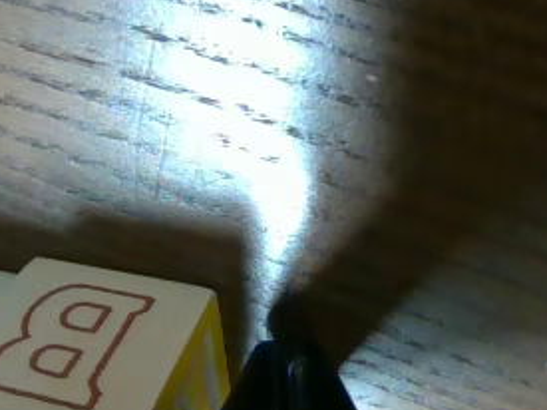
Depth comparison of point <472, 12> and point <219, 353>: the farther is point <219, 353>.
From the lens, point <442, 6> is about 61 millimeters away.
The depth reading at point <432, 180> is 73 millimeters.
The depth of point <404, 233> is 78 millimeters.
